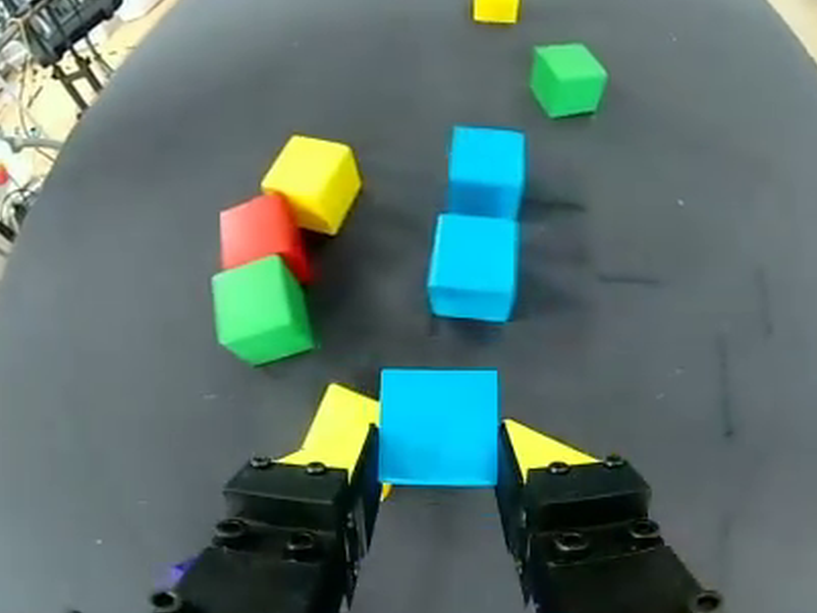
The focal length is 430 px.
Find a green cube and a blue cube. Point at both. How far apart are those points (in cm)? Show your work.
Green cube: at (569, 80), depth ≈ 20.3 cm
Blue cube: at (437, 432), depth ≈ 10.1 cm
Difference in the image plane ≈ 15.3 cm
Depth difference = 20.3 - 10.1 = 10.2 cm
Distance = √(difference in the image plane² + depth difference²) = √(15.3² + 10.2²) = 18.4 cm
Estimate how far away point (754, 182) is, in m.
0.208
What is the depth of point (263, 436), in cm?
15.4
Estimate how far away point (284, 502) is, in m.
0.064
